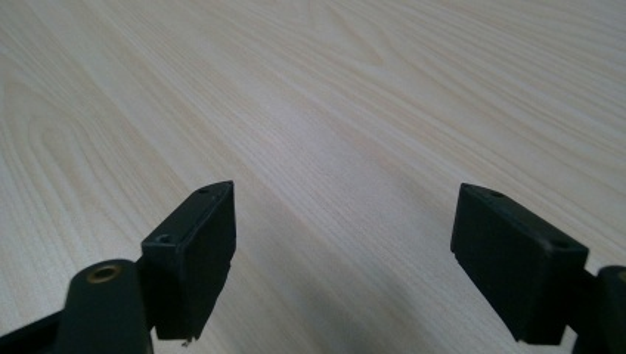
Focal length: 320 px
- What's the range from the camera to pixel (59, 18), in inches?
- Around 8.7in
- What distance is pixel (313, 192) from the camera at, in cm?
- Around 15.1cm
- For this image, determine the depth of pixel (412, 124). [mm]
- Around 171mm
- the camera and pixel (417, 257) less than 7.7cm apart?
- Nope
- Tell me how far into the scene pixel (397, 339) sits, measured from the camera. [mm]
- Around 120mm
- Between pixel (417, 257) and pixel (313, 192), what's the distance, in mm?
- Around 54mm
